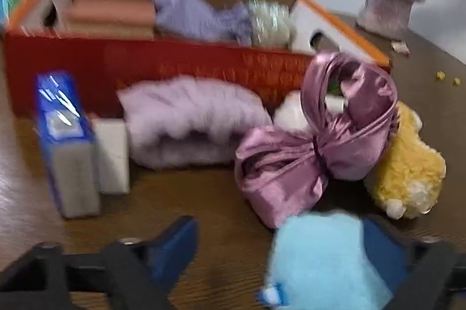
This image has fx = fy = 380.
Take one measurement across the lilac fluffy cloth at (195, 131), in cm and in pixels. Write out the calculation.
Real size ≈ 6.3 cm
Endpoints: (191, 75), (199, 166)
Size in pixels = √((199 - 191)² + (166 - 75)²) = 91 px
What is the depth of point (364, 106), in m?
0.215
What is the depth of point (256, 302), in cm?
17.5
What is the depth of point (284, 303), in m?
0.152
